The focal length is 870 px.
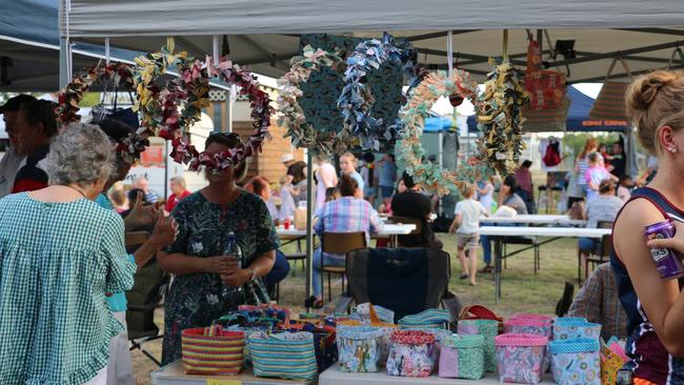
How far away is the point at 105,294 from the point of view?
2.76m

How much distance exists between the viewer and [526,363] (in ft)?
9.32

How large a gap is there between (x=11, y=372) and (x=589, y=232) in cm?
696

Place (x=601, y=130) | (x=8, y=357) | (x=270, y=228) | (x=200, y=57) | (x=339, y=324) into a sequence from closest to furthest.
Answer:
(x=8, y=357)
(x=339, y=324)
(x=270, y=228)
(x=200, y=57)
(x=601, y=130)

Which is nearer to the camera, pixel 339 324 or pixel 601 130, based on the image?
pixel 339 324

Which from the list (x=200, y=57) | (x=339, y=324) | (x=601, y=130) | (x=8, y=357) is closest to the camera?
(x=8, y=357)

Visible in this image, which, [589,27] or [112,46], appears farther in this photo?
[112,46]

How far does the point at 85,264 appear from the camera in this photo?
261 cm

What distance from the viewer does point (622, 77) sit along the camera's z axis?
746 centimetres

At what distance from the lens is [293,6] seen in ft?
10.3

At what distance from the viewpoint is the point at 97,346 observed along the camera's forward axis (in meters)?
2.73

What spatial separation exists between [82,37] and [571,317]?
2193 mm

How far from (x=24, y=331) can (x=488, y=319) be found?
1.66 m

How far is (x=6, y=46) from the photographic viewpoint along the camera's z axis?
17.4 feet

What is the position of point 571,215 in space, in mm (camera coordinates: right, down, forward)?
(2856, 281, 10766)

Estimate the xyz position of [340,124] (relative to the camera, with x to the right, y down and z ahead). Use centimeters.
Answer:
(-1, -30, 381)

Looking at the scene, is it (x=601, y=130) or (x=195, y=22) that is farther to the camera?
(x=601, y=130)

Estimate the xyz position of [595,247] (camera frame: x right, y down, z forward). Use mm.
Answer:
(2763, 603, 9461)

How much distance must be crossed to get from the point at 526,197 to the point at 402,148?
12545mm

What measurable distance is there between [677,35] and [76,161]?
4154 mm

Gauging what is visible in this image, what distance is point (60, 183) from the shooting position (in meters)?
2.70

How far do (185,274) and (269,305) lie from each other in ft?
1.31

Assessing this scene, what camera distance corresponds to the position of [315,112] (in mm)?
3852
